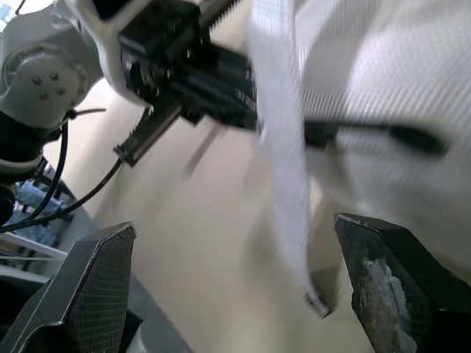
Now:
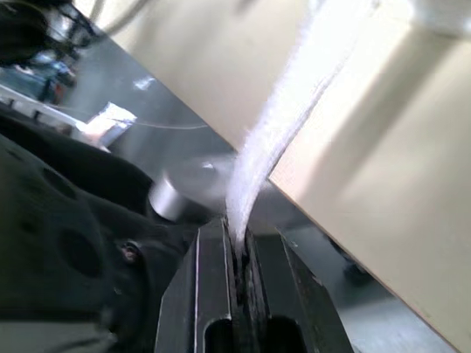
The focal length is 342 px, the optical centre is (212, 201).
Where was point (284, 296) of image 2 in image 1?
on the gripper
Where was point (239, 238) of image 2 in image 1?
moved
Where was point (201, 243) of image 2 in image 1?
on the gripper
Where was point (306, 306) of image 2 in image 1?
on the gripper
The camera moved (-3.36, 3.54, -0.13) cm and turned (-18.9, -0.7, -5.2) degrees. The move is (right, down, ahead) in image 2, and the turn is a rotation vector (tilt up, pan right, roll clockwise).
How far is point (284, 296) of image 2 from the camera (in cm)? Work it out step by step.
In image 1: it moves with the camera, so can't triangulate
Depth by eye ≈ 6.5 cm
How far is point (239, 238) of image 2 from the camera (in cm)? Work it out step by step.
In image 1: it moved, so can't triangulate
Depth by eye ≈ 8.2 cm
